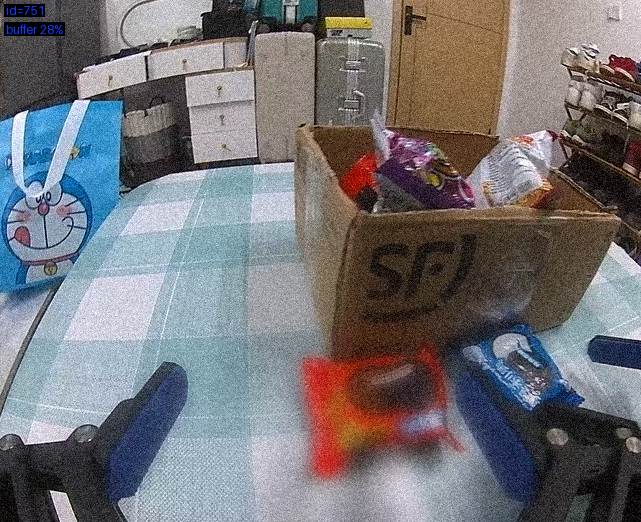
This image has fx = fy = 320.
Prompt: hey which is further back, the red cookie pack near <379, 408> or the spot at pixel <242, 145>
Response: The spot at pixel <242, 145> is further.

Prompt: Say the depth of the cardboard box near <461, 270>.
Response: Approximately 14.4 cm.

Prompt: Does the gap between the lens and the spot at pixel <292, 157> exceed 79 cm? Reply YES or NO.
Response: YES

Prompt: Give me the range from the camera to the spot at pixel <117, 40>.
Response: About 152.1 cm from the camera.

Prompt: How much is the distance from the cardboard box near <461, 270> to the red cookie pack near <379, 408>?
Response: Estimated: 7.6 cm.

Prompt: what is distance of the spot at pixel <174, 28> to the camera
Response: It's about 155.0 cm away.

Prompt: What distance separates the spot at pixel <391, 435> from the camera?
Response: Estimated at 12.5 cm.

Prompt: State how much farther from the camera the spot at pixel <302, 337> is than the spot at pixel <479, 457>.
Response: My estimate is 7.7 cm.

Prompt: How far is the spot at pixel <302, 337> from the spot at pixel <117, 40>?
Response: I get 252.1 cm.

